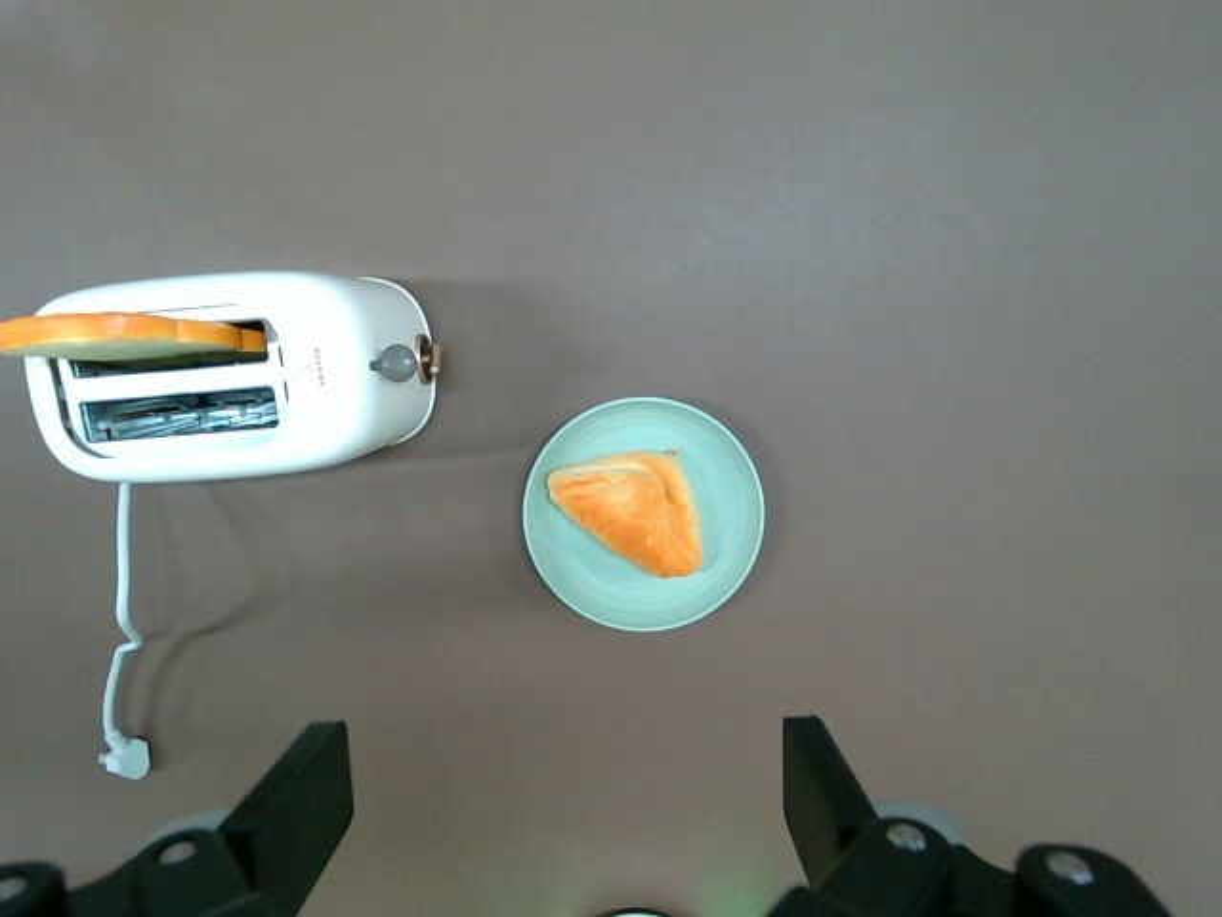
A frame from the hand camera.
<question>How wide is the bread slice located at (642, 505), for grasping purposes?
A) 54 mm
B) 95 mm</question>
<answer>B)</answer>
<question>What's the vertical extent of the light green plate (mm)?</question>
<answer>16 mm</answer>
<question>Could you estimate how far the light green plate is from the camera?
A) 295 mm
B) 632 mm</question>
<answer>B)</answer>
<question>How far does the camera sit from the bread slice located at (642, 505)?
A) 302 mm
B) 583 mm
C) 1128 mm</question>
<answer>B)</answer>
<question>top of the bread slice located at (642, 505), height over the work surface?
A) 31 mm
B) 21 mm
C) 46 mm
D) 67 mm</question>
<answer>C)</answer>
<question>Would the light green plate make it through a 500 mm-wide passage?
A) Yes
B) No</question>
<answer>A)</answer>
